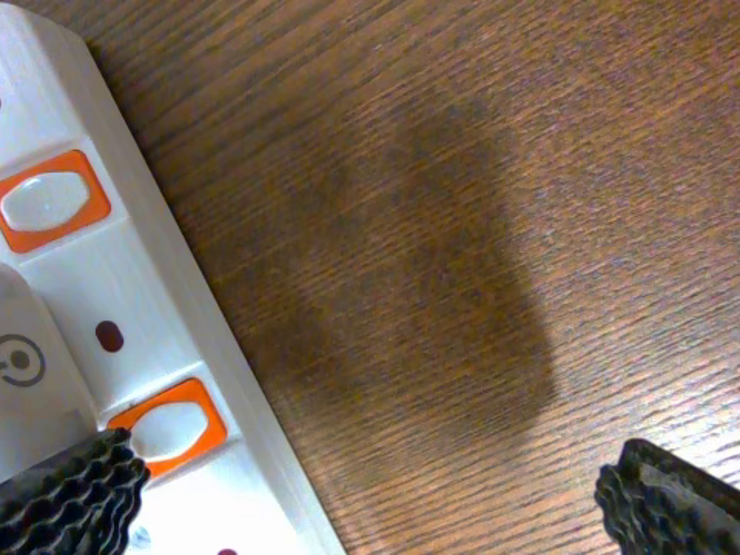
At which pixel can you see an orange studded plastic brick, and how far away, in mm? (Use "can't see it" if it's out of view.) can't see it
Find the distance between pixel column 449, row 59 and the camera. 113 mm
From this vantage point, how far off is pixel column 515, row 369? 118 mm
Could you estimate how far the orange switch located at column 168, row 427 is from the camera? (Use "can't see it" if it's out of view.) 107 mm
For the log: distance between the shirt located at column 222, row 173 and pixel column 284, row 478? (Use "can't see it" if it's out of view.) can't see it
